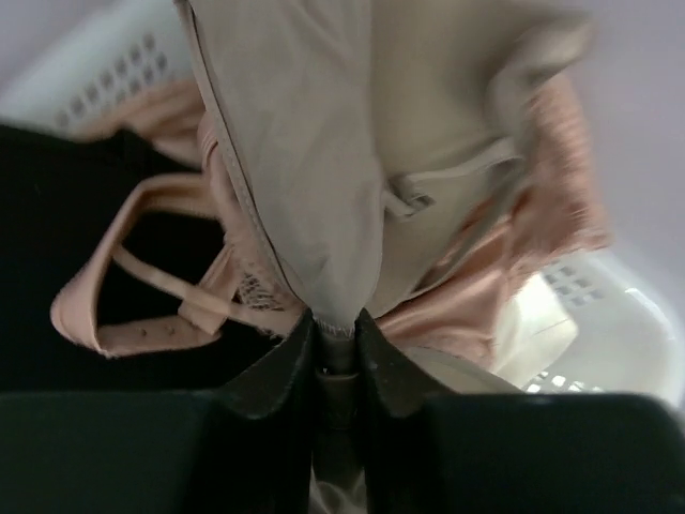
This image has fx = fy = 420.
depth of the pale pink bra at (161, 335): 16 centimetres
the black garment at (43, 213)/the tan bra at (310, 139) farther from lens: the black garment
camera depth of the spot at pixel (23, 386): 15 centimetres
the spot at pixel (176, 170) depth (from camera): 18 centimetres
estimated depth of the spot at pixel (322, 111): 11 centimetres
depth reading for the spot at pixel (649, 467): 3 centimetres
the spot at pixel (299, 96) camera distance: 11 centimetres
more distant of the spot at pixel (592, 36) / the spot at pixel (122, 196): the spot at pixel (122, 196)
